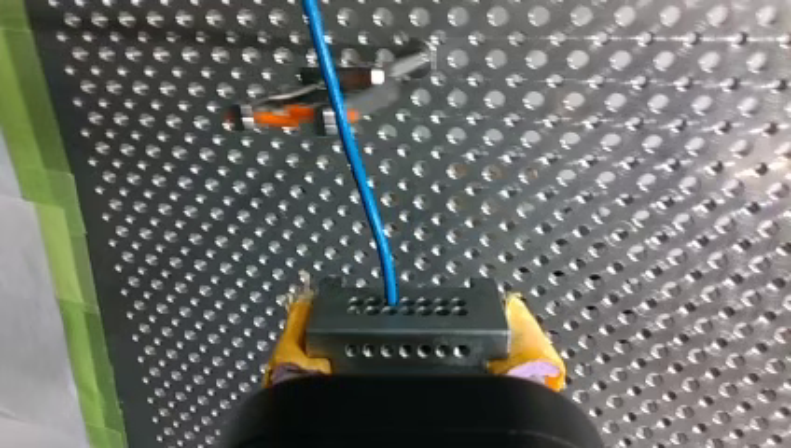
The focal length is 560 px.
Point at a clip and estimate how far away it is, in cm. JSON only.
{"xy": [308, 105], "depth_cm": 15.9}
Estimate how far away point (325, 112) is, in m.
0.156
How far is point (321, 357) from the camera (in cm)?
11.5
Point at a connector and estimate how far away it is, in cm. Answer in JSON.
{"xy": [405, 323], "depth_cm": 11.4}
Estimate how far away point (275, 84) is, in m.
0.327
